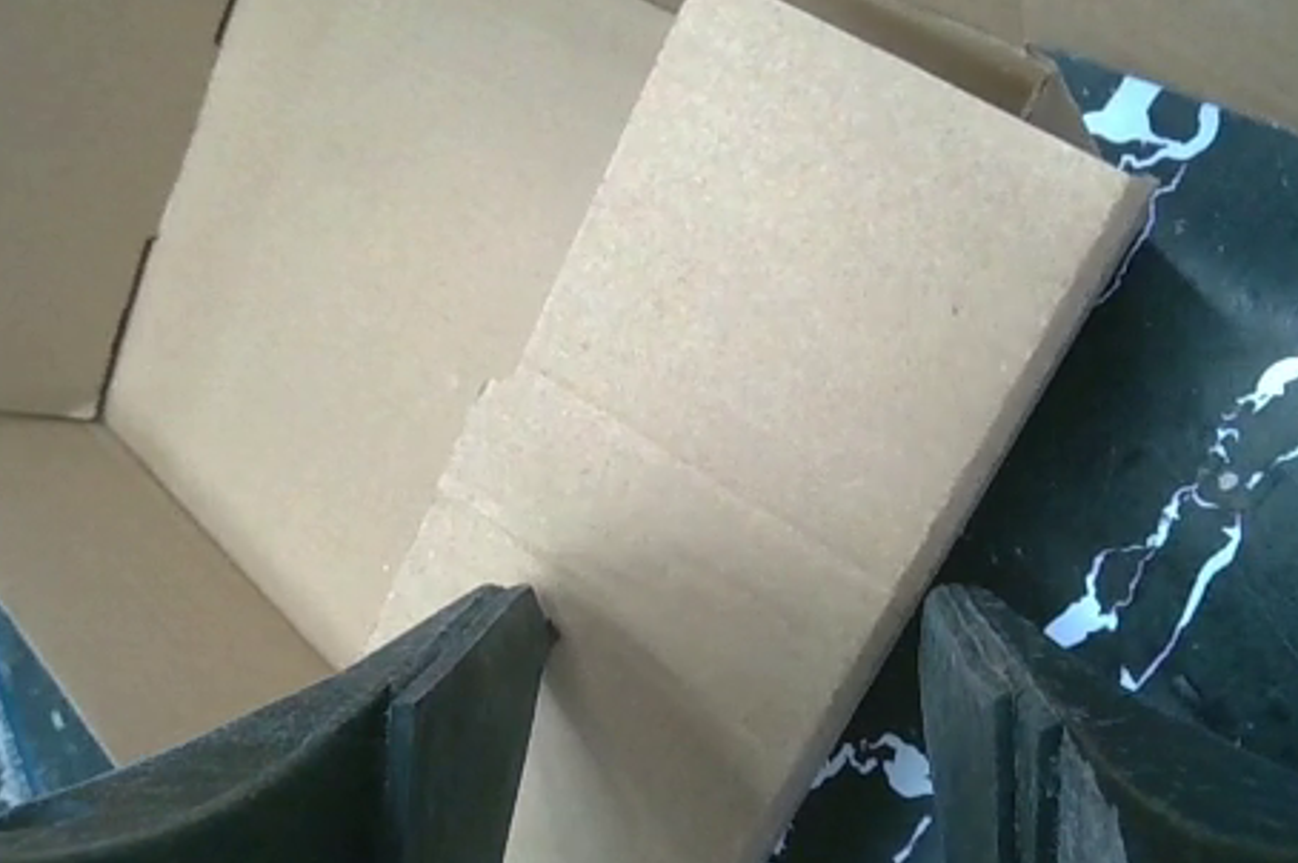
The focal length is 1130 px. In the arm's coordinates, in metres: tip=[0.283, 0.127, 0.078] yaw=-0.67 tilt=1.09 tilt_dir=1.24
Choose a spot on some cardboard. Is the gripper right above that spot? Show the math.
Cardboard: pixel (364, 267)
Spot straight below the gripper: (721, 605)
Gap right in the picture ≈ -0.147 m
Gap up in the picture ≈ 0.084 m
Picture right, in the arm's axes = (cos(yaw), sin(yaw)) = (cos(-0.67), sin(-0.67)) = (0.784, -0.621)
Picture up, in the arm's axes = (-sin(yaw), cos(yaw)) = (0.621, 0.784)
Move = gap right · picture right + gap up · picture up = -0.147 · (0.784, -0.621) + 0.084 · (0.621, 0.784) = (-0.063, 0.157) m
Goal = tip + move = (0.283, 0.127) + (-0.063, 0.157) = (0.220, 0.284) m
Distance to move = √((-0.063)² + 0.157²) = 0.169 m
Lined up (within 0.02 m)? 0.169 ≥ 0.02, so no
